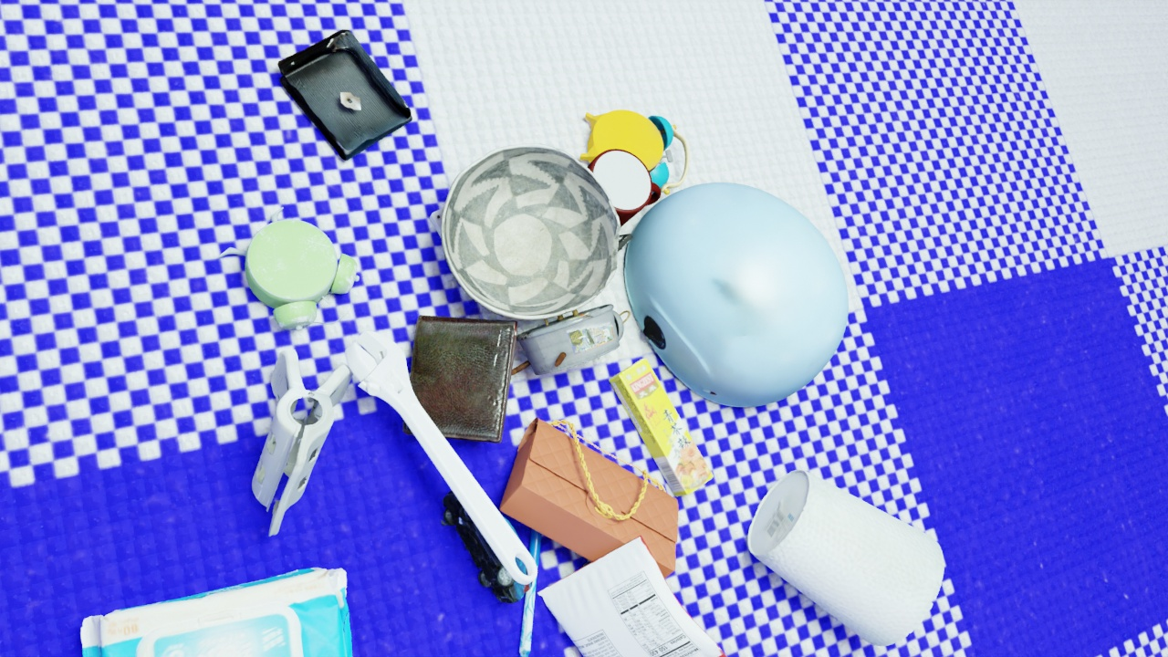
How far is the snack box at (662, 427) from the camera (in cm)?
89.7
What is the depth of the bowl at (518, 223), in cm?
84.9
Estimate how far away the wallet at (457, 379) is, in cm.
80.9
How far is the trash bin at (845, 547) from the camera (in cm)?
89.1
